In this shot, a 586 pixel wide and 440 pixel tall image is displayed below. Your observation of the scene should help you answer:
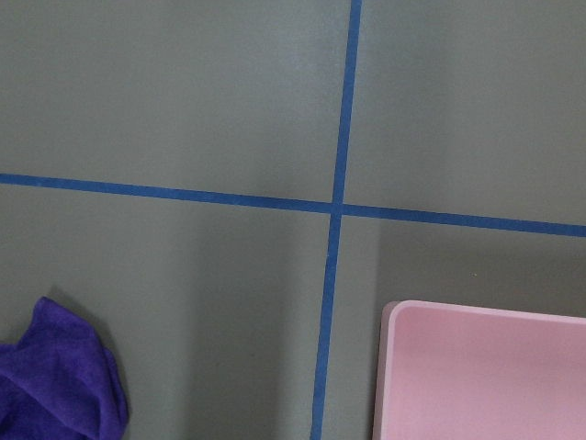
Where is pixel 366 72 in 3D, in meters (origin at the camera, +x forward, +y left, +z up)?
(0.403, -0.070, 0.141)

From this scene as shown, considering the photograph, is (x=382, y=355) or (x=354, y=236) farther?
(x=354, y=236)

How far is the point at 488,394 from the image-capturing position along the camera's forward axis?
36.1 cm

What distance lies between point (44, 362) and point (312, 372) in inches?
8.99

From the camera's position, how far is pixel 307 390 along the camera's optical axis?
0.378 meters

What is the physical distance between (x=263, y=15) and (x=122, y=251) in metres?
0.267

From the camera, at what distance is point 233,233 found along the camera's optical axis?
0.397 meters

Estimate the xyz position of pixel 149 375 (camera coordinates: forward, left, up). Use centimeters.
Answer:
(39.2, 13.2, -14.3)

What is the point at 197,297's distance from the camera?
0.394 meters

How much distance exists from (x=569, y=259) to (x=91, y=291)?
437 millimetres

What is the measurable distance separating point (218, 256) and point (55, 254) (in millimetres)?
160

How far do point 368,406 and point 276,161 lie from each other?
0.236 m

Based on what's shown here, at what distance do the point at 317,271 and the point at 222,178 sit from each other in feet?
0.410

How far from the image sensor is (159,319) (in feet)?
1.298

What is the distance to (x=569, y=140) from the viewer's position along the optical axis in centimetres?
38.2

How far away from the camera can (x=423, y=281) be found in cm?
37.9

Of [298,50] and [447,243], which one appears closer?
[447,243]

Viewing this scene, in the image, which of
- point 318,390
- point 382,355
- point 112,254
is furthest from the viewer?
point 112,254

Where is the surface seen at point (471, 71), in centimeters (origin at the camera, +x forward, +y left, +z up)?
(39.5, -16.7, 13.9)

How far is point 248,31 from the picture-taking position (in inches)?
16.37

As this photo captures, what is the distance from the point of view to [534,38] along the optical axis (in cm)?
39.3

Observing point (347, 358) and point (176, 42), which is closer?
point (347, 358)

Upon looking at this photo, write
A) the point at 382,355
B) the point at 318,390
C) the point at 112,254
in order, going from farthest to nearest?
the point at 112,254 > the point at 318,390 > the point at 382,355
